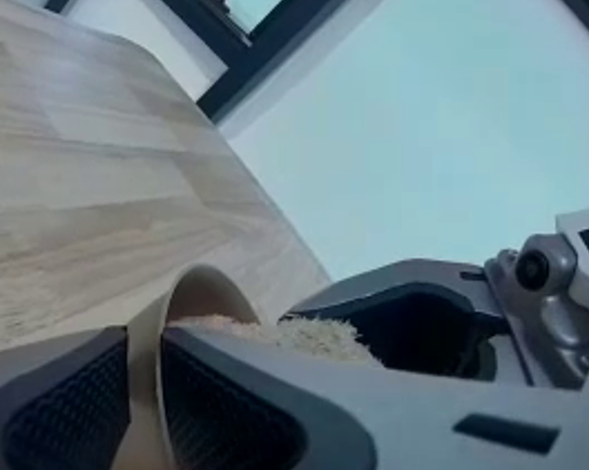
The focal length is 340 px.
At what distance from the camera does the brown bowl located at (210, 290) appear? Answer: 15.4 cm
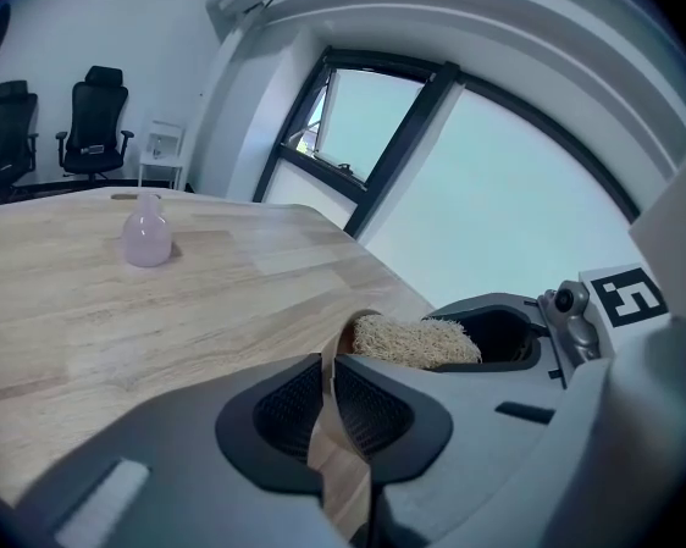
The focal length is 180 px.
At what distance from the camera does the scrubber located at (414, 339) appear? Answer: 12.2 cm
